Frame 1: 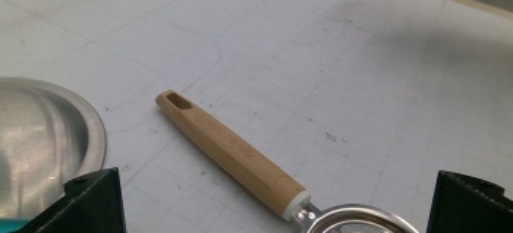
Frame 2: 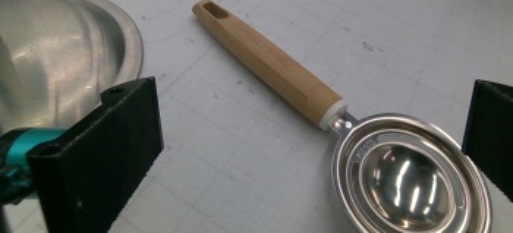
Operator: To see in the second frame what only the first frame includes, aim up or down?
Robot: up
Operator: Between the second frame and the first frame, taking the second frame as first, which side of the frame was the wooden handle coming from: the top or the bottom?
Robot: the top
